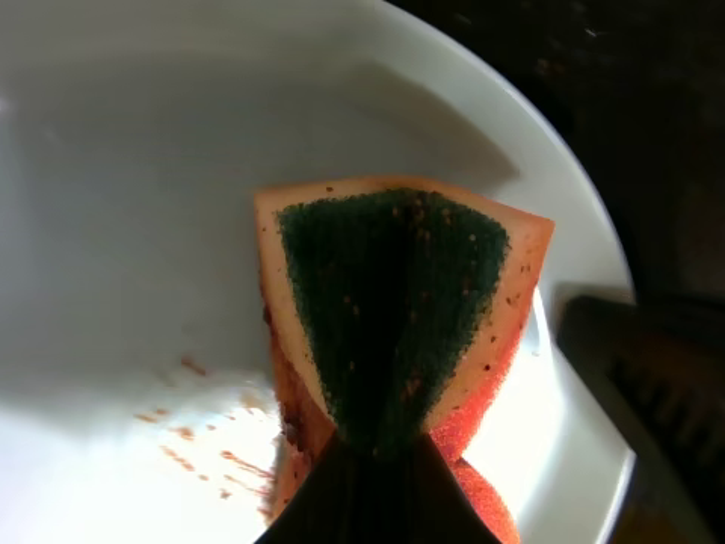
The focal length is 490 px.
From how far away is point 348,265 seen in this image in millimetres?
76

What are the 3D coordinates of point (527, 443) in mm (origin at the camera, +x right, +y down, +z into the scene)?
(44, 45, 127)

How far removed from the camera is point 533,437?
0.13 metres

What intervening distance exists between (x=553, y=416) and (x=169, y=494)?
0.10 meters

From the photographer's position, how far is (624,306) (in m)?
0.10

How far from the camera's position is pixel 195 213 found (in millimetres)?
105

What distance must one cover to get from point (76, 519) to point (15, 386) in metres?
0.03

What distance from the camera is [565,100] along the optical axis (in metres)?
0.11

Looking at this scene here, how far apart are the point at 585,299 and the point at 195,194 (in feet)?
0.30

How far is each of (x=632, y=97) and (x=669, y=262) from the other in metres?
0.05

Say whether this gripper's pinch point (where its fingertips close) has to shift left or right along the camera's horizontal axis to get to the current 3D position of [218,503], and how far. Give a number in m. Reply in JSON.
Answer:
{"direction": "left", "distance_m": 0.037}

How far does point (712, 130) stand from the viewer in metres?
0.12

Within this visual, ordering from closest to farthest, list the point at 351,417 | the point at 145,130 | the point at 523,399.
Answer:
the point at 351,417
the point at 145,130
the point at 523,399

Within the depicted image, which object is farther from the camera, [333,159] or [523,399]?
[523,399]

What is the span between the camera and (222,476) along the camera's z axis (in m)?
0.12

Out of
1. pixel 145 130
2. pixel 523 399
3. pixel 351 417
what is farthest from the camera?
pixel 523 399

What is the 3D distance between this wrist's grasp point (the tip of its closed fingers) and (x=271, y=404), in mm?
29

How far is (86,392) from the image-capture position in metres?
0.11

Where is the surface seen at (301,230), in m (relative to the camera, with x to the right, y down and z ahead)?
(-0.010, -0.006, 0.077)

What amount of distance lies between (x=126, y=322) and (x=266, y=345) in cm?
3.2

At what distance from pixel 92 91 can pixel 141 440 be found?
7.6cm

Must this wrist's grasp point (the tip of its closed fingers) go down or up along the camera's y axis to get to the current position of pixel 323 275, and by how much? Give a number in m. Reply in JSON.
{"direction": "up", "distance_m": 0.033}

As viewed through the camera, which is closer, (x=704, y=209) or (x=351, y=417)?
(x=351, y=417)

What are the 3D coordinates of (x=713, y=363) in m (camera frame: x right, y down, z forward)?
(0.063, 0.016, 0.085)

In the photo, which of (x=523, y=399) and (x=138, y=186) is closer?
(x=138, y=186)

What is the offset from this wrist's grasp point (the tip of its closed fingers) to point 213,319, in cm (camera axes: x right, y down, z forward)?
(-3.6, -2.3, 1.6)

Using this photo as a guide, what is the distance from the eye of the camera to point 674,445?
0.300ft
